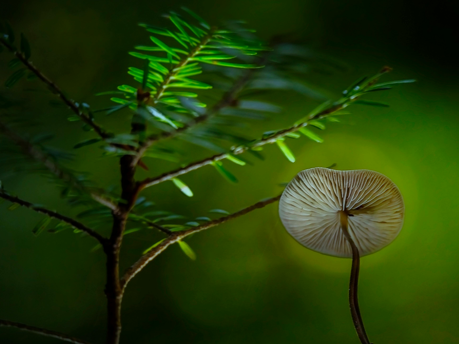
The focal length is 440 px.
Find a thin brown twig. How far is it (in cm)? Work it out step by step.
Position in the image: (235, 148)
Opposite edges: (139, 186), (345, 105)
Apparent size = √((345 − 139)² + (186 − 105)²) = 221 px
Physical size ≈ 5.5 cm
Distance from the camera = focal length × physical size ÷ apparent size = 440 × 5.5 ÷ 221 = 11.0 cm
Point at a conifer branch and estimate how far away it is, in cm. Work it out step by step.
Position in the image: (278, 135)
Opposite edges: (140, 188), (411, 79)
Apparent size = √((411 − 140)² + (188 − 79)²) = 292 px
Physical size ≈ 7.5 cm
Distance from the camera = focal length × physical size ÷ apparent size = 440 × 7.5 ÷ 292 = 11.3 cm
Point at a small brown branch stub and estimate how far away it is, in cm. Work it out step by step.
Position in the image: (185, 234)
Opposite edges: (120, 281), (280, 194)
Apparent size = √((280 − 120)² + (281 − 194)²) = 182 px
Physical size ≈ 4.9 cm
Distance from the camera = focal length × physical size ÷ apparent size = 440 × 4.9 ÷ 182 = 11.8 cm
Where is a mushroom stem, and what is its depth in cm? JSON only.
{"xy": [357, 318], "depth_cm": 13.6}
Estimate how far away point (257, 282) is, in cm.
19.0
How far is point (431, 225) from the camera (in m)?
0.19
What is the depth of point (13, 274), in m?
0.18
